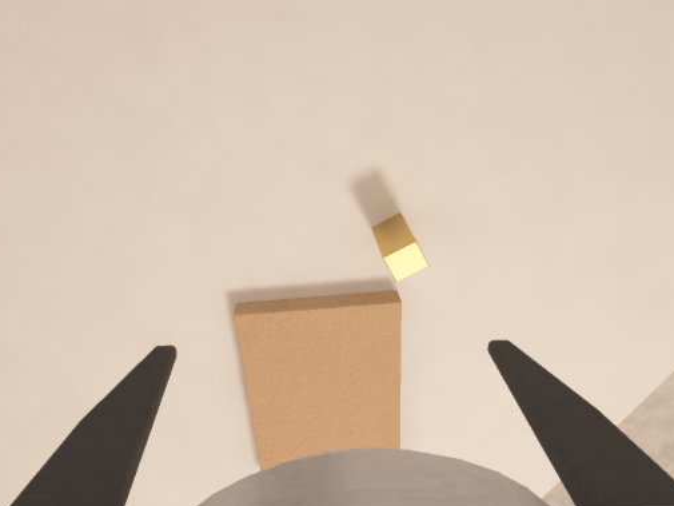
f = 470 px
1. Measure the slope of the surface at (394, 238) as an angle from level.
90°.
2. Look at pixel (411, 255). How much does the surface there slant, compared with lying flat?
0°.
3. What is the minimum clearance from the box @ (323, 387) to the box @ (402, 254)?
0.039 m.
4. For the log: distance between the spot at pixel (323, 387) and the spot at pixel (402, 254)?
0.163 m.
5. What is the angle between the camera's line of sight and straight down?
26°.
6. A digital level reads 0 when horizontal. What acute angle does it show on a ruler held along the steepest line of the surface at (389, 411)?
0°.
